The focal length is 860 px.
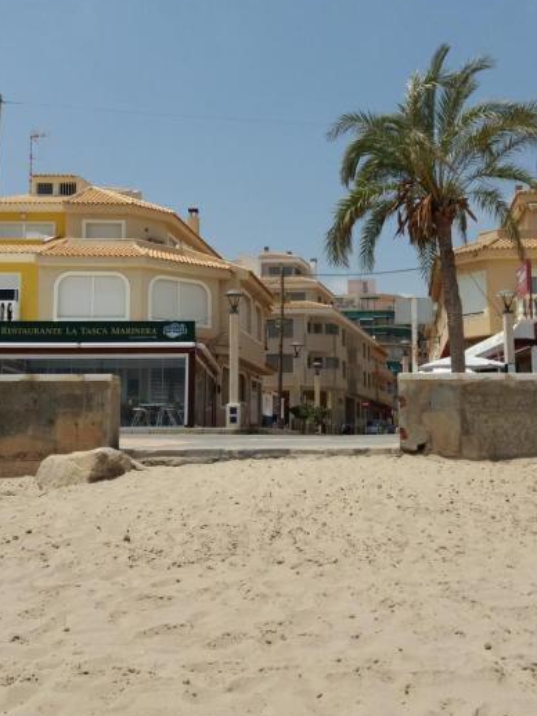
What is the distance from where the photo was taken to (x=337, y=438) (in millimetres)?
17288

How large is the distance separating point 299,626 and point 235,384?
24.6 meters

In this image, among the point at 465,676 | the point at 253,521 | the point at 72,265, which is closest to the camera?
the point at 465,676

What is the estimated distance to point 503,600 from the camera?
513 centimetres

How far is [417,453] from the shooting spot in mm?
9751

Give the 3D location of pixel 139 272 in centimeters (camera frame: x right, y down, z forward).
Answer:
(-538, -359, 3583)

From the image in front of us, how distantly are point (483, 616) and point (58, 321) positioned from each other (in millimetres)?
30358

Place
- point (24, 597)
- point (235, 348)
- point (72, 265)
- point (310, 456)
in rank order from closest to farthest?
1. point (24, 597)
2. point (310, 456)
3. point (235, 348)
4. point (72, 265)

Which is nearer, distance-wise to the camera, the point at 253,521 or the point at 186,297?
the point at 253,521

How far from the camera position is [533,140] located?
19.5 metres

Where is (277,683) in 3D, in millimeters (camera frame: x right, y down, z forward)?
(45, 1539, 4099)

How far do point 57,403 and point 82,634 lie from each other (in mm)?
5890

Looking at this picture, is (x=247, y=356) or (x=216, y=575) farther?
(x=247, y=356)

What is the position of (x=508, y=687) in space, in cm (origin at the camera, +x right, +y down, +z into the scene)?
(111, 153, 396)

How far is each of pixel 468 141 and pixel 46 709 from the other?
1786cm

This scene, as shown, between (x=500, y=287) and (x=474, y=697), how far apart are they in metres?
32.6

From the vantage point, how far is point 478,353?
32.8m

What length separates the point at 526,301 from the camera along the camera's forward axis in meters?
30.5

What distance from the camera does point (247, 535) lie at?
6.65 meters

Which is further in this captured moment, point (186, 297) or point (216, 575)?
point (186, 297)

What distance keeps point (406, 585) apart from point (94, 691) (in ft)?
7.16

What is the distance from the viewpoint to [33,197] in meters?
42.2

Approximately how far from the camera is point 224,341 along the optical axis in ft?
122
